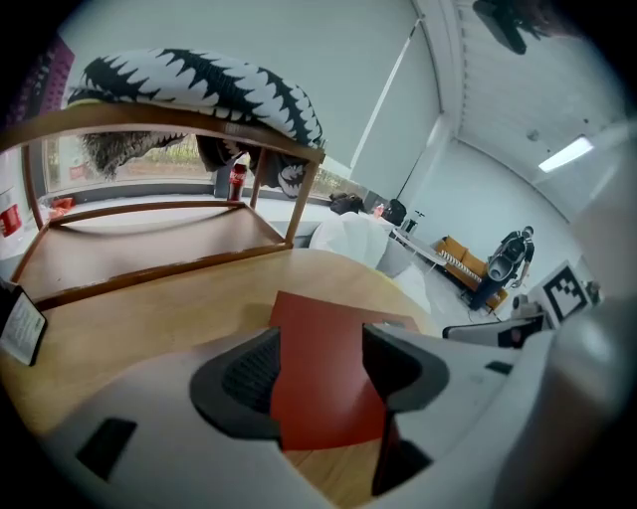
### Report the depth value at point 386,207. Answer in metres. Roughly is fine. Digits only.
2.25

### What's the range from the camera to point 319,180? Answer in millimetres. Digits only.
1223

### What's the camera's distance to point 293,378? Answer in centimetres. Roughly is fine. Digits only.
12

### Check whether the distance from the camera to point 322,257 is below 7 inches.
No

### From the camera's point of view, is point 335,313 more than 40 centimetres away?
No

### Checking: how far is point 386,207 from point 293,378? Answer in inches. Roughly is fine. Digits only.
100

